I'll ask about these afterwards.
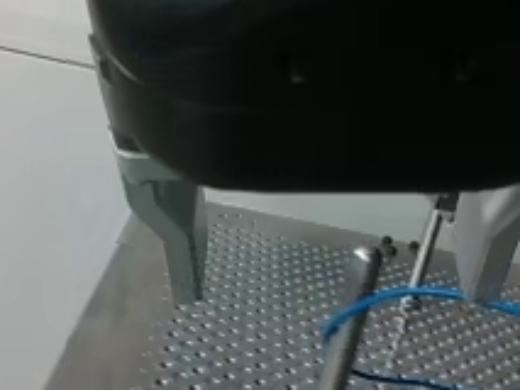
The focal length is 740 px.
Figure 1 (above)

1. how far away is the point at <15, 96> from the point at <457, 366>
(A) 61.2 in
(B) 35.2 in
B
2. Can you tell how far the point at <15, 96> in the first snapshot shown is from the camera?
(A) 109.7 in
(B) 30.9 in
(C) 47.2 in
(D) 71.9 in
C
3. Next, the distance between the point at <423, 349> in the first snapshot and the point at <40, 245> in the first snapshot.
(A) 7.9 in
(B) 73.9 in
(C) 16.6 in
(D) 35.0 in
D
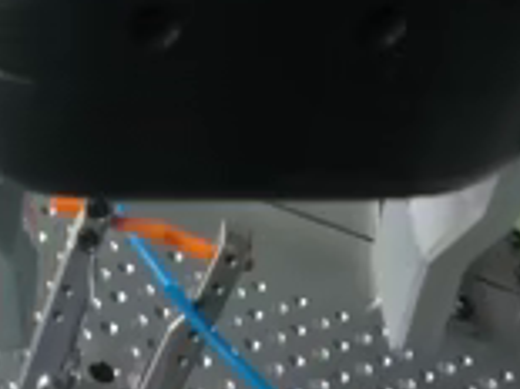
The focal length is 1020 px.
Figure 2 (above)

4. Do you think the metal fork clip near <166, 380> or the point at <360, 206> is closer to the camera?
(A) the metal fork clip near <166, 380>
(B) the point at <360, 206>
A
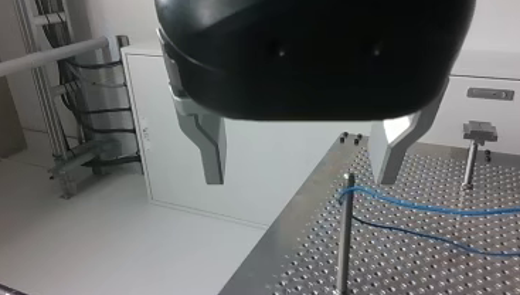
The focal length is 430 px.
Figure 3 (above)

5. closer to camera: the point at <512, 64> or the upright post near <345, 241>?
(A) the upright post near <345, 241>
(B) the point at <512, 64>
A
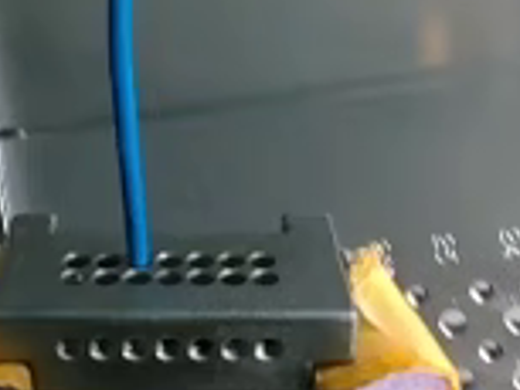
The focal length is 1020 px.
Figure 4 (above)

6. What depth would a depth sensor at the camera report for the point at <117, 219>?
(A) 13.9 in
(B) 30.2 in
A
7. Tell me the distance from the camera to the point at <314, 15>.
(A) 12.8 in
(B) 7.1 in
A
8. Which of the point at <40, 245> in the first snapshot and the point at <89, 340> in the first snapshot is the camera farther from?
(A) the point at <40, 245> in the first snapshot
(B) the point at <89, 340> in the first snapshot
A
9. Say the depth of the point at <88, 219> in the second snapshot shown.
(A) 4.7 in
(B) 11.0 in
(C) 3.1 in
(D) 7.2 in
D
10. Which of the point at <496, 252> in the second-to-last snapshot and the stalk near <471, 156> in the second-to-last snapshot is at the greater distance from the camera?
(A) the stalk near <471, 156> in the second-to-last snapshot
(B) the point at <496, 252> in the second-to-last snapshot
A
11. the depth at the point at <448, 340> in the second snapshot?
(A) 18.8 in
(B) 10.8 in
A
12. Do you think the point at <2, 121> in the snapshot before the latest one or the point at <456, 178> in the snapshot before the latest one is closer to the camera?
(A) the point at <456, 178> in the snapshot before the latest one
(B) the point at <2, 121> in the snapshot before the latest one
A
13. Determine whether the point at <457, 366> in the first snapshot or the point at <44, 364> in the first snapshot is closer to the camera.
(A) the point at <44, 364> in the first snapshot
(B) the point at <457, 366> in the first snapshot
B
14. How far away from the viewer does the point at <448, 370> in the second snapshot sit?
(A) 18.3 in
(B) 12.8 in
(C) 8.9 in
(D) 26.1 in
A
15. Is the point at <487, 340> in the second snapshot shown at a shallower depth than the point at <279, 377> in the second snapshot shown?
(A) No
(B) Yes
A
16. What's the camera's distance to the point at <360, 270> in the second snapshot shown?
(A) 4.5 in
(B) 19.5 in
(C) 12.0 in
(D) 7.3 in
B
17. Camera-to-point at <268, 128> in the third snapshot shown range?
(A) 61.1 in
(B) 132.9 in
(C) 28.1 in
A
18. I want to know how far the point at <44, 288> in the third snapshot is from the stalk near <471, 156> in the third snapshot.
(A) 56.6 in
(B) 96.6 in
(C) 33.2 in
A
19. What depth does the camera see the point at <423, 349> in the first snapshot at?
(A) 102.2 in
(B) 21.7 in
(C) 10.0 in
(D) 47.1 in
B
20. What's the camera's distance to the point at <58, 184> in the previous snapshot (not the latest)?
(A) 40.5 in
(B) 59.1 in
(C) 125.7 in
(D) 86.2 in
D
